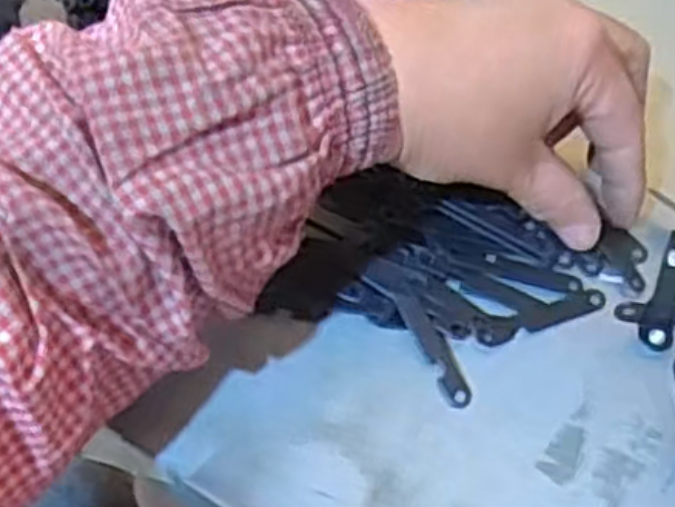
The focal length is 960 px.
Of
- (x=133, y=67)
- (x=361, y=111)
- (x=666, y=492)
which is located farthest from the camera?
(x=666, y=492)

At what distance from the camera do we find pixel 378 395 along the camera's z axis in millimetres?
340

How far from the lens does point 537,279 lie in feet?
1.211

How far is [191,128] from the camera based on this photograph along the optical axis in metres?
0.265

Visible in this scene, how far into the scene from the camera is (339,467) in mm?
325

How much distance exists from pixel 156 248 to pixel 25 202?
0.037m

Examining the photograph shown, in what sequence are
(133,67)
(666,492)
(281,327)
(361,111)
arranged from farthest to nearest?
(281,327), (666,492), (361,111), (133,67)

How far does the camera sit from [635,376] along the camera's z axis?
0.347 meters

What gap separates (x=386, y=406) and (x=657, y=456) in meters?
0.093

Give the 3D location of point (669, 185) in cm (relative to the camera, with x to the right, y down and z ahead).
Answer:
(13.1, -2.6, 39.2)

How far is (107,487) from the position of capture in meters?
0.511

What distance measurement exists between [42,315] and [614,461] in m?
0.197

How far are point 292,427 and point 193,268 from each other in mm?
87

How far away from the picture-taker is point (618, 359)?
0.351 m

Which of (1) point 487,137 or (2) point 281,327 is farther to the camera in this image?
(2) point 281,327

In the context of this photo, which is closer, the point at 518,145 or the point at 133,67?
the point at 133,67

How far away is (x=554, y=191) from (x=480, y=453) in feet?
0.318

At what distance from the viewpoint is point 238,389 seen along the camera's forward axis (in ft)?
1.117

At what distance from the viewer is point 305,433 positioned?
33.1cm

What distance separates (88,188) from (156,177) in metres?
0.021

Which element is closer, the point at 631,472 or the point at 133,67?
the point at 133,67

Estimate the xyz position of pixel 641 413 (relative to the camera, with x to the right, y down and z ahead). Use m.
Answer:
(0.106, 0.056, 0.339)

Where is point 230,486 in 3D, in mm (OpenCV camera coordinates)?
(-37, 80, 325)
